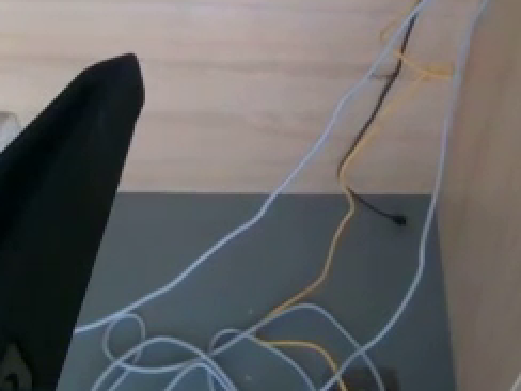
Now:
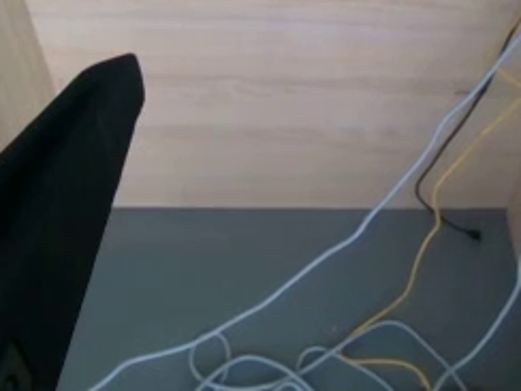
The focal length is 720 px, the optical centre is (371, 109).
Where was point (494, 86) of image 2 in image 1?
[402, 69]
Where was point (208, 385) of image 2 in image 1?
[119, 365]
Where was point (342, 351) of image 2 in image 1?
[256, 333]
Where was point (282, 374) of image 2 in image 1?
[194, 355]
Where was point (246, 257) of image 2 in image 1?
[169, 240]
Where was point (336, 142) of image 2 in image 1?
[254, 125]
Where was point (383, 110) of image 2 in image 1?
[297, 93]
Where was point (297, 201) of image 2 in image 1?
[223, 186]
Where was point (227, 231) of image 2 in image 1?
[152, 215]
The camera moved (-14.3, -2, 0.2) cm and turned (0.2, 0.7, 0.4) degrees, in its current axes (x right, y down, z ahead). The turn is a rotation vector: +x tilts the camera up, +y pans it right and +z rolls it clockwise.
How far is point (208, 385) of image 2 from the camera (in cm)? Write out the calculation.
Same point in image 1: (119, 365)
Lens distortion: small
Corrected for the turn = (119, 365) rotated by (-0.2, -0.7, -0.4) degrees = (111, 371)
Shift in x = 111 - 208 = -97 px
Pixels from centre = 111 - 371 = -260 px
Depth = (focal length · move right - pixels from centre · move ahead) / shift = (720 · (-14.3) - (-260) · 0.2) / (-97) = (-10296 - (-52)) / (-97) = -10244 / (-97) = 105.6 cm
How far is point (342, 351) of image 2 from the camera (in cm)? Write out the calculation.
Same point in image 1: (256, 333)
Lens distortion: small
Corrected for the turn = (256, 333) rotated by (-0.2, -0.7, -0.4) degrees = (248, 337)
Shift in x = 248 - 342 = -94 px
Pixels from centre = 248 - 371 = -123 px
Depth = (focal length · move right - pixels from centre · move ahead) / shift = (720 · (-14.3) - (-123) · 0.2) / (-94) = (-10296 - (-24.6)) / (-94) = -10271.4 / (-94) = 109.3 cm
